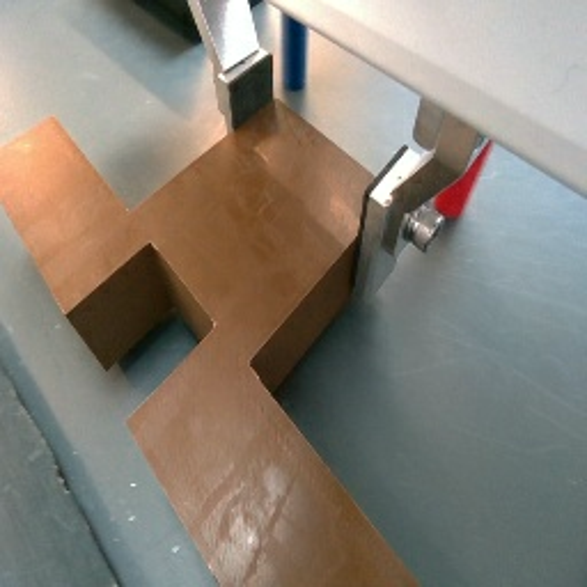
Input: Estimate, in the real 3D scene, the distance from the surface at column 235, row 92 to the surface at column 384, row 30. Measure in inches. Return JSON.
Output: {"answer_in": 3.3}
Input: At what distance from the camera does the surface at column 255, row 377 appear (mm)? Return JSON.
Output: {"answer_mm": 103}
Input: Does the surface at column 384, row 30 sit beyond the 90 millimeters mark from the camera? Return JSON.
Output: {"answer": false}
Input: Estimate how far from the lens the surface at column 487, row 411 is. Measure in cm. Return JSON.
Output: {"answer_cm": 13.0}
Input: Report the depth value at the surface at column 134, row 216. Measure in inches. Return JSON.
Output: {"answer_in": 5.1}
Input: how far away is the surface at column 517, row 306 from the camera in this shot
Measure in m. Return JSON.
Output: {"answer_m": 0.149}
